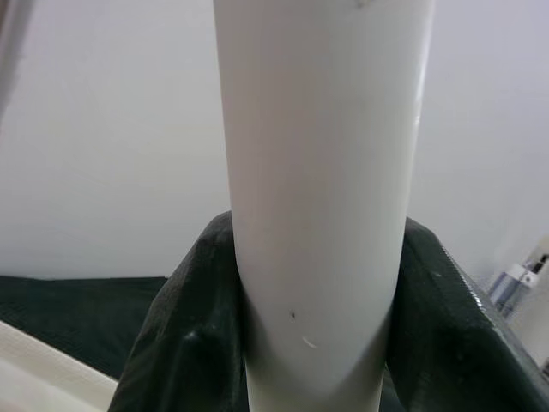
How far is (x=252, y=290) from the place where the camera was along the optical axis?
65mm

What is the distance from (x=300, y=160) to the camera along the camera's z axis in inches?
2.16

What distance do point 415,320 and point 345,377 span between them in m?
0.018

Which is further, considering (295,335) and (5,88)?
(5,88)

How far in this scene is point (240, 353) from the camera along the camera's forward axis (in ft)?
0.222

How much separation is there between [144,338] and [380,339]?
43 millimetres

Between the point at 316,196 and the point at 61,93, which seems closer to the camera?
the point at 316,196

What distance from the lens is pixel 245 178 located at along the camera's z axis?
0.193ft

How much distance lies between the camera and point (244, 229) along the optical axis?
6.2 cm

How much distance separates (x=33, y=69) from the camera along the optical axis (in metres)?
0.358

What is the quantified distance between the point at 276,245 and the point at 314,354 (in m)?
0.022

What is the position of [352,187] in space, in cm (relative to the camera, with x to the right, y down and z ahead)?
(1.2, -0.3, 5.5)

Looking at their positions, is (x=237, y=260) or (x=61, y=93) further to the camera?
(x=61, y=93)

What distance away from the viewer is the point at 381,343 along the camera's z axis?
0.067 metres

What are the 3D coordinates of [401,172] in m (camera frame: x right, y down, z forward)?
(0.021, -0.005, 0.058)

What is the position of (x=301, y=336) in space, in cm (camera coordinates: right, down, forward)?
(0.4, 2.4, 6.3)

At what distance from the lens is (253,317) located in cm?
6.6

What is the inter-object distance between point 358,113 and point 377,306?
1.36 inches

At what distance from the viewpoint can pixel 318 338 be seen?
63 mm
